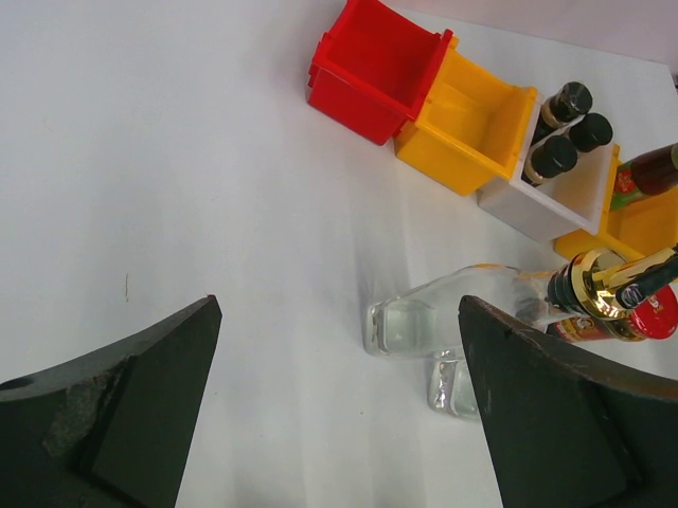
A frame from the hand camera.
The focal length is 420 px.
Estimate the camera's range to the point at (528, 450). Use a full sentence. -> The camera is separated from the point at (528, 450) by 9.4 centimeters.
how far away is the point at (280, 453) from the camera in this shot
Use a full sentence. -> Looking through the camera, the point at (280, 453) is about 37.0 centimeters away.
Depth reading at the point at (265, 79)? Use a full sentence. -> From where the picture was taken, the point at (265, 79) is about 46.9 centimeters away.
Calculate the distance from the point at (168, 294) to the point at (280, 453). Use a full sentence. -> The actual distance between the point at (168, 294) and the point at (280, 453) is close to 17.6 centimeters.
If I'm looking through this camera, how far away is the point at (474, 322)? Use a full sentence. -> By my estimate, the point at (474, 322) is 13.2 centimeters from the camera.
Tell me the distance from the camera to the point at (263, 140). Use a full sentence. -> The picture puts the point at (263, 140) at a depth of 44.8 centimeters.
